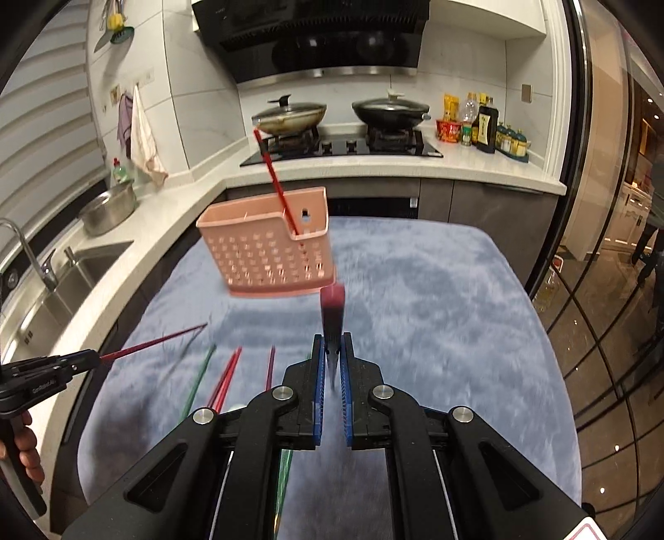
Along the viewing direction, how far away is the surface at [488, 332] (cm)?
It's about 30.0 cm away.
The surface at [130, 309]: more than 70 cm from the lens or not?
no
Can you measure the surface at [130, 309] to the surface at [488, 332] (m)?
About 0.664 m, straight-line.
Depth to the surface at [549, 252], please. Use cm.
That's 87.7 cm.
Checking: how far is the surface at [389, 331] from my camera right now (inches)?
The depth is 12.9 in.
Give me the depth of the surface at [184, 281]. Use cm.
It's about 46.0 cm away.
